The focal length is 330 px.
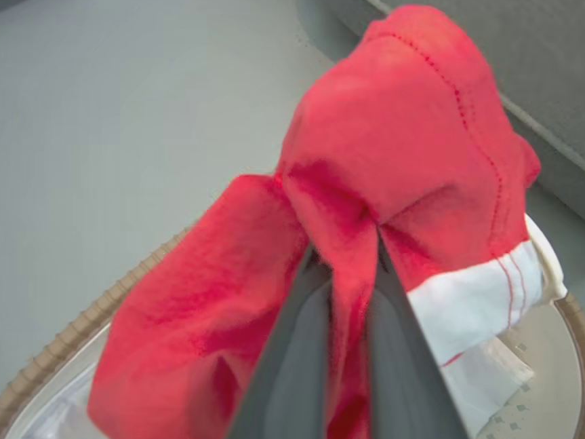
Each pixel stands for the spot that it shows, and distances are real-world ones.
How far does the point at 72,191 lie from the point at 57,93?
0.125 m

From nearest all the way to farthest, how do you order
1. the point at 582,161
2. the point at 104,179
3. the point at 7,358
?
the point at 582,161
the point at 7,358
the point at 104,179

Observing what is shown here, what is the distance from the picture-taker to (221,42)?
0.448 metres

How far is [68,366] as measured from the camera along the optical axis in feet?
0.581

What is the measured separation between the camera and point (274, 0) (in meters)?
0.484

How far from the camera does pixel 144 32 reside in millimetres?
441

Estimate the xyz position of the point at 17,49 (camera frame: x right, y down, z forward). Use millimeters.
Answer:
(-321, -198, 415)

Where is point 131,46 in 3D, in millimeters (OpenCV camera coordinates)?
(-197, -213, 432)

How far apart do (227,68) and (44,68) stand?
20.6 cm

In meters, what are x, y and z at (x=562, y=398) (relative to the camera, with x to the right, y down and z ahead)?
(0.159, 0.106, 0.167)

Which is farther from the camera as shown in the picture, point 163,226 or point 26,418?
point 163,226

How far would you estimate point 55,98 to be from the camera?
0.397 metres

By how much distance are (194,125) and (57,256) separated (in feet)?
0.632

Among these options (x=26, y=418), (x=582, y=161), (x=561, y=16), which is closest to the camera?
(x=26, y=418)

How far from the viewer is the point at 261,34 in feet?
1.509

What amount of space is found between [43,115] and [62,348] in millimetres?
321

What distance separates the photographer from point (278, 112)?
0.419 metres

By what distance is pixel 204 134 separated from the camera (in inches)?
15.70

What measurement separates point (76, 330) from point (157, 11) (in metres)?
0.437

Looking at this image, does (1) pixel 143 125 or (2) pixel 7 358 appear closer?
(2) pixel 7 358

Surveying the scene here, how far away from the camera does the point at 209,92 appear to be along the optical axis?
0.419m

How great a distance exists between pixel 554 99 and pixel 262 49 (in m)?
0.351

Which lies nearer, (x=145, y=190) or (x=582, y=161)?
(x=582, y=161)
